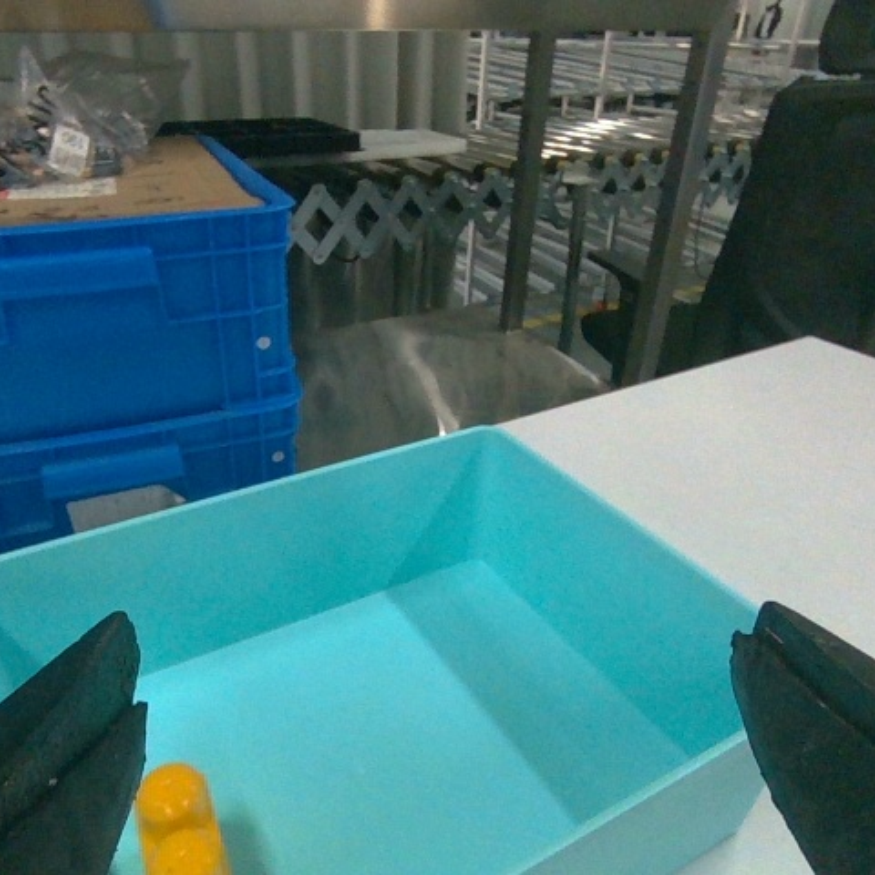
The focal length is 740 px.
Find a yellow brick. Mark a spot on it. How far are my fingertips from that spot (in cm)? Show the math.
Where the fingertips would meet: at (447, 623), depth: about 10.0 cm
Yellow brick: at (179, 821), depth: about 28.3 cm
Forward = object depth - fingertip depth = 28.3 - 10.0 = 18.3 cm
Right of the fingertips: about -8.7 cm
Down from the fingertips: about 11.8 cm
Total distance = sqrt(forward^2 + right^2 + down^2) = sqrt(18.3^2 + (-8.7)^2 + 11.8^2) = 23.4 cm
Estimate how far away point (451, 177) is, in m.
1.618
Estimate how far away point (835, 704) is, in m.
0.085
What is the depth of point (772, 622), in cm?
9.8
